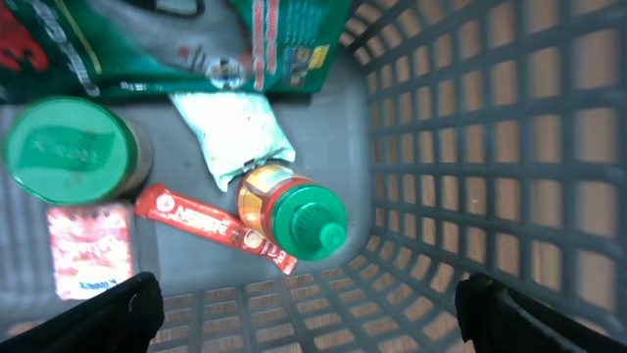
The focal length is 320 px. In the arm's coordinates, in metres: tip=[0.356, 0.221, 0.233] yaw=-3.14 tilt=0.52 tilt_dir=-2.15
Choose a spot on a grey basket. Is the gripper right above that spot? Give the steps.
Grey basket: pixel (495, 74)
Where the gripper would land: (267, 234)
Offset right in the image ≈ 0.131 m
Offset up in the image ≈ 0.094 m
Image right, in the arm's axes = (cos(yaw), sin(yaw)) = (cos(-3.14), sin(-3.14)) = (-1.000, -0.002)
Image up, in the arm's axes = (-sin(yaw), cos(yaw)) = (0.002, -1.000)
Move = offset right * image right + offset up * image up = 0.131 * (-1.000, -0.002) + 0.094 * (0.002, -1.000) = (-0.131, -0.094) m
Target = tip + move = (0.356, 0.221) + (-0.131, -0.094) = (0.225, 0.127) m
Distance to move = sqrt((-0.131)^2 + (-0.094)^2) = 0.161 m
Lined up (within 0.02 m)? 0.161 >= 0.02, so no
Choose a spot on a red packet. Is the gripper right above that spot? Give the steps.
Red packet: pixel (164, 206)
Where the gripper would land: (267, 234)
Offset right in the image ≈ -0.069 m
Offset up in the image ≈ 0.002 m
Image right, in the arm's axes = (cos(yaw), sin(yaw)) = (cos(-3.14), sin(-3.14)) = (-1.000, -0.002)
Image up, in the arm's axes = (-sin(yaw), cos(yaw)) = (0.002, -1.000)
Move = offset right * image right + offset up * image up = -0.069 * (-1.000, -0.002) + 0.002 * (0.002, -1.000) = (0.069, -0.002) m
Target = tip + move = (0.356, 0.221) + (0.069, -0.002) = (0.425, 0.219) m
Distance to move = sqrt(0.069^2 + (-0.002)^2) = 0.069 m
Lined up (within 0.02 m)? 0.069 >= 0.02, so no
